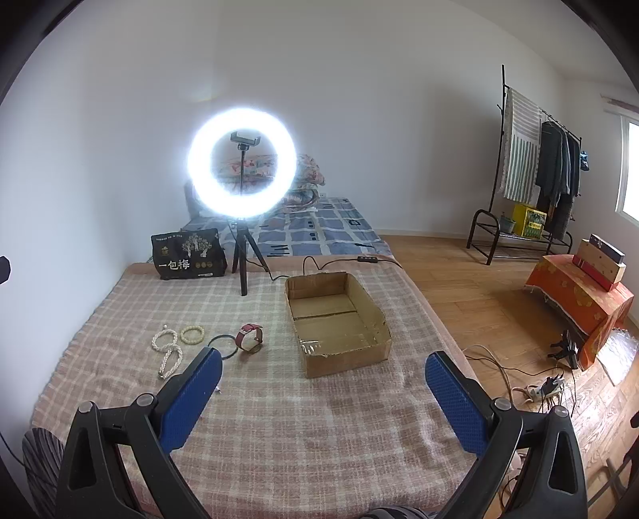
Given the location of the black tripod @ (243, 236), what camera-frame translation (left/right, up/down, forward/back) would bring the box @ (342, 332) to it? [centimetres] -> 26 left, 23 up, 11 forward
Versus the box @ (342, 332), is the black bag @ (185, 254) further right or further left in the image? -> left
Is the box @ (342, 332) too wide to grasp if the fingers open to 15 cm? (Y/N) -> Y
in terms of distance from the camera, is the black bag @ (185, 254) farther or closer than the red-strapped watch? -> farther
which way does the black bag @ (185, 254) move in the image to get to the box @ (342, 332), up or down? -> down
